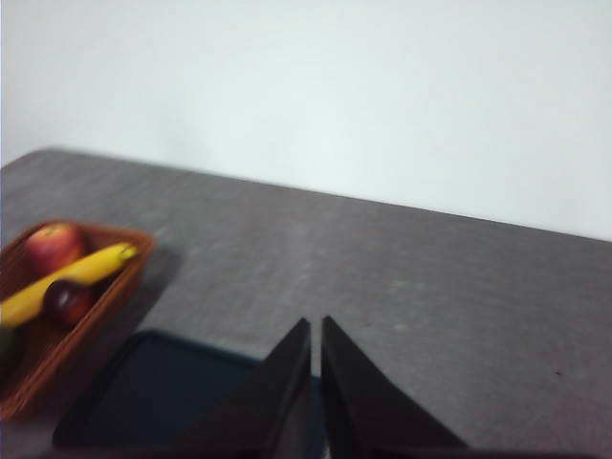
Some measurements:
Input: The point at 205,73 and the black tray at pixel 163,383: distance? Use cm.
Output: 51.8
Input: Which object lies further away from the lens, the point at 417,237 or the black tray at pixel 163,383?
Output: point at 417,237
Input: How much deeper does the point at 205,73 sit in the image than the point at 163,427? Use cm.
Output: 30.1
